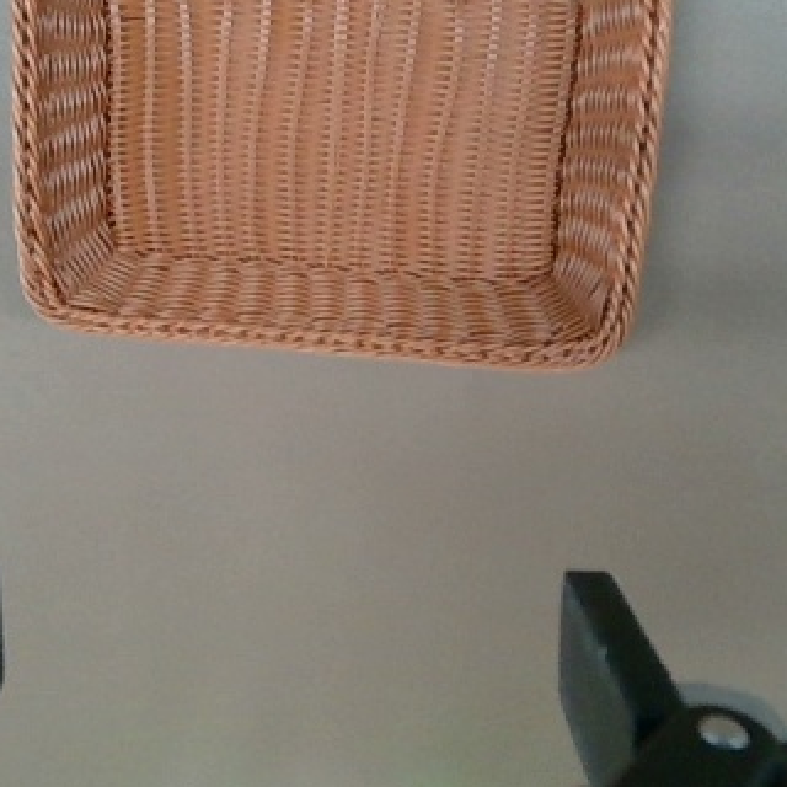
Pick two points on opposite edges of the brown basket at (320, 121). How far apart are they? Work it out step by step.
Physical span ≈ 34.2 cm
Edges: (16, 101), (656, 145)
Span in pixels = √((656 - 16)² + (145 - 101)²) = 642 px
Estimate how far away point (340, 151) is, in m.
0.572
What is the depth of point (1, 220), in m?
0.593
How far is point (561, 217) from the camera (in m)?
0.573
